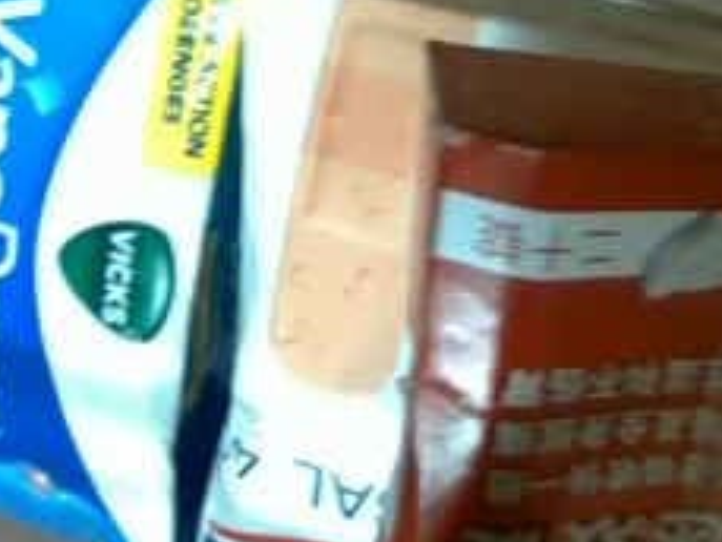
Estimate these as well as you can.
* **point (83, 499) depth (from camera):** 0.19 m
* **point (256, 367) to point (231, 48) dist:** 0.05 m
* **measured depth of point (256, 367):** 0.15 m
